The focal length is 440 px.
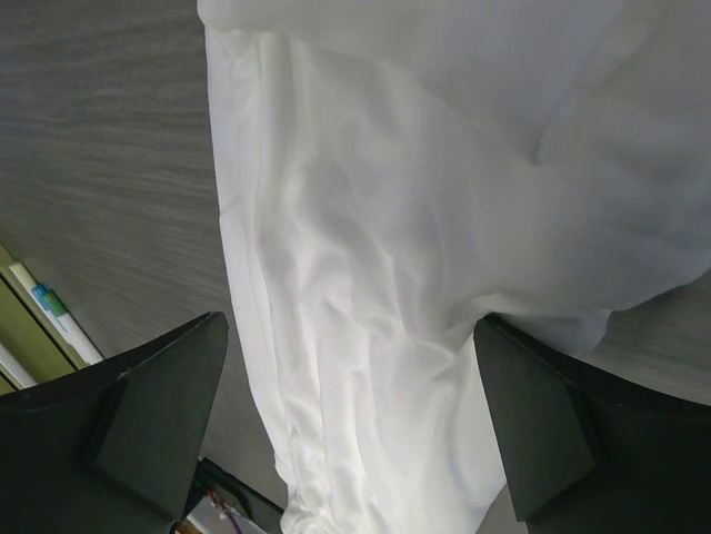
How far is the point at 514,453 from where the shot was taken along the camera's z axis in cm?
11.2

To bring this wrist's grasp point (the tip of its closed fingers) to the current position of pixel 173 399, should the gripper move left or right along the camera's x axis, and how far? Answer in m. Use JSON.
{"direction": "left", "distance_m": 0.042}

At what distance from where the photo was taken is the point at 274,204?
0.159 meters

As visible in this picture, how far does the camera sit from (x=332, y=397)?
0.214 m

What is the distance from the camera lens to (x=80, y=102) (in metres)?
0.216

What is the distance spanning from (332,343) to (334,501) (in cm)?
14.2

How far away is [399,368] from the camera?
0.564ft

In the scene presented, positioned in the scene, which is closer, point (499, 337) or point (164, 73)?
point (499, 337)

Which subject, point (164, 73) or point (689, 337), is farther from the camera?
point (164, 73)

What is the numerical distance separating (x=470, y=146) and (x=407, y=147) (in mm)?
18

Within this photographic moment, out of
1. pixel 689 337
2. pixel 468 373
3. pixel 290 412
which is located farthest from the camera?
pixel 290 412

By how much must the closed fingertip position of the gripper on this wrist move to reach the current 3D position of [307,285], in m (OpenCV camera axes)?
(-0.018, -0.010, 0.029)

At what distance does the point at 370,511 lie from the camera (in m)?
0.264

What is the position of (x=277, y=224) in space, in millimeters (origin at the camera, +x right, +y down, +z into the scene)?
(-30, -16, 164)

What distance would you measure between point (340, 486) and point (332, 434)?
51 millimetres

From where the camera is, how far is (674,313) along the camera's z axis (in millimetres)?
112

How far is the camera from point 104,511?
8.0 centimetres

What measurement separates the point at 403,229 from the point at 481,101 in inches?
1.73

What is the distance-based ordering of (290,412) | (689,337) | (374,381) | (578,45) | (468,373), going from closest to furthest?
1. (578,45)
2. (689,337)
3. (468,373)
4. (374,381)
5. (290,412)

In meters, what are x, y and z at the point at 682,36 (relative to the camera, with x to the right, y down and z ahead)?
(0.061, -0.043, 0.081)

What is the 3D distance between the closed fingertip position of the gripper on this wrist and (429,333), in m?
0.028

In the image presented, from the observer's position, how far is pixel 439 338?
14.8 centimetres

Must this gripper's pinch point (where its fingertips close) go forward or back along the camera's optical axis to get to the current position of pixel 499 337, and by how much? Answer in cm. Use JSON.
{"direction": "back", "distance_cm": 2.5}

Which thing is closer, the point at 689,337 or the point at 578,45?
the point at 578,45

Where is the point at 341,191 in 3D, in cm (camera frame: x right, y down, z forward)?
(-0.5, -2.5, 14.5)

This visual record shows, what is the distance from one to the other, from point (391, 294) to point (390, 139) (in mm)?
53

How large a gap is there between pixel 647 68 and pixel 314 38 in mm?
81
